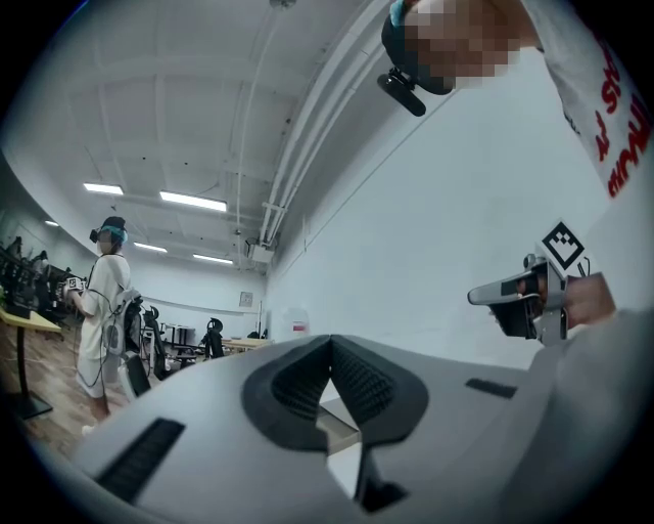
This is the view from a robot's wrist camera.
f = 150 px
Estimate, in the real 3D scene, the distance from the surface at 260,175 to the surface at 348,190.
[a] 2.07m [b] 1.29m
a
Give the depth of the surface at 299,320 relative to the camera.
[a] 0.44m [b] 0.69m [c] 1.07m [d] 1.67m
d
the surface at 233,306 further than 12m from cam
[a] No [b] Yes
a
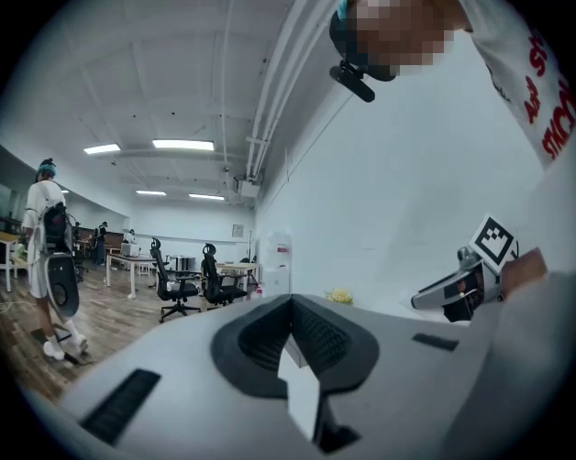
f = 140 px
Estimate, in the real 3D scene, the distance from the surface at 336,130 to the surface at 384,198.
[a] 0.19m [b] 0.75m [c] 0.37m
b
Give the depth of the surface at 363,180 relative to the camera.
[a] 4.64m [b] 0.71m [c] 1.32m [d] 2.48m
b
the surface at 299,163 further than 2.1m from cam
[a] Yes [b] No
b
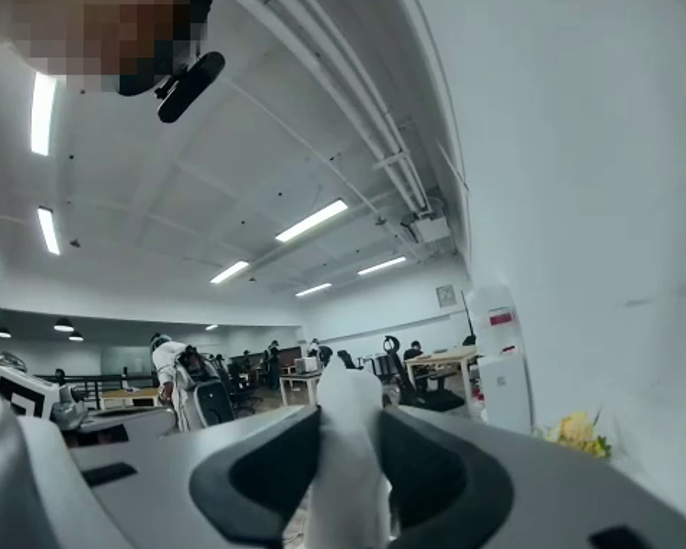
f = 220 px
Estimate, in the real 3D scene, the distance from the surface at 418,209 to the surface at 268,301.
[a] 4.70m [b] 2.40m
a
Give the depth of the surface at 299,162 relative to the camera.
[a] 1.42m [b] 2.94m [c] 6.11m
b
the surface at 222,212 further than 2m from cam
[a] No [b] Yes
b
